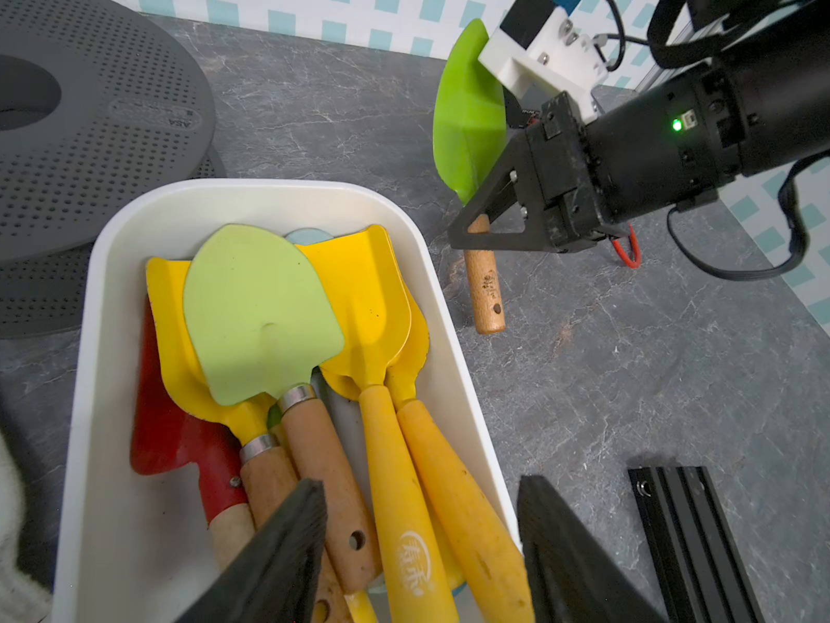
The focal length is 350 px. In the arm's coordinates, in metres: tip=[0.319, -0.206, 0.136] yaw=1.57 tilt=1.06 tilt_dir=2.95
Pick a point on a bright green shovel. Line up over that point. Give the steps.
Bright green shovel: pixel (469, 123)
Where the gripper would land: (364, 512)
Gap right in the image ≈ 0.051 m
Gap up in the image ≈ 0.227 m
Image right, in the arm's axes = (cos(yaw), sin(yaw)) = (cos(1.57), sin(1.57)) = (0.001, 1.000)
Image up, in the arm's axes = (-sin(yaw), cos(yaw)) = (-1.000, 0.001)
Move = gap right × image right + gap up × image up = 0.051 × (0.001, 1.000) + 0.227 × (-1.000, 0.001) = (-0.227, 0.051) m
Goal = tip + move = (0.319, -0.206) + (-0.227, 0.051) = (0.092, -0.155) m
Length of the move = √((-0.227)² + 0.051²) = 0.233 m
Already lined up (within 0.02 m)? 0.233 ≥ 0.02, so no
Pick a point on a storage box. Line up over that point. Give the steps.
Storage box: pixel (259, 190)
Where the gripper would land: (364, 512)
Gap right in the image ≈ -0.074 m
Gap up in the image ≈ 0.145 m
Image right, in the arm's axes = (cos(yaw), sin(yaw)) = (cos(1.57), sin(1.57)) = (0.001, 1.000)
Image up, in the arm's axes = (-sin(yaw), cos(yaw)) = (-1.000, 0.001)
Move = gap right × image right + gap up × image up = -0.074 × (0.001, 1.000) + 0.145 × (-1.000, 0.001) = (-0.145, -0.074) m
Goal = tip + move = (0.319, -0.206) + (-0.145, -0.074) = (0.174, -0.280) m
Length of the move = √((-0.145)² + (-0.074)²) = 0.163 m
Already lined up (within 0.02 m)? 0.163 ≥ 0.02, so no
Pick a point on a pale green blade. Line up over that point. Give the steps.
Pale green blade: pixel (259, 312)
Where the gripper would land: (364, 512)
Gap right in the image ≈ -0.064 m
Gap up in the image ≈ 0.090 m
Image right, in the arm's axes = (cos(yaw), sin(yaw)) = (cos(1.57), sin(1.57)) = (0.001, 1.000)
Image up, in the arm's axes = (-sin(yaw), cos(yaw)) = (-1.000, 0.001)
Move = gap right × image right + gap up × image up = -0.064 × (0.001, 1.000) + 0.090 × (-1.000, 0.001) = (-0.090, -0.064) m
Goal = tip + move = (0.319, -0.206) + (-0.090, -0.064) = (0.229, -0.270) m
Length of the move = √((-0.090)² + (-0.064)²) = 0.110 m
Already lined up (within 0.02 m)? 0.110 ≥ 0.02, so no
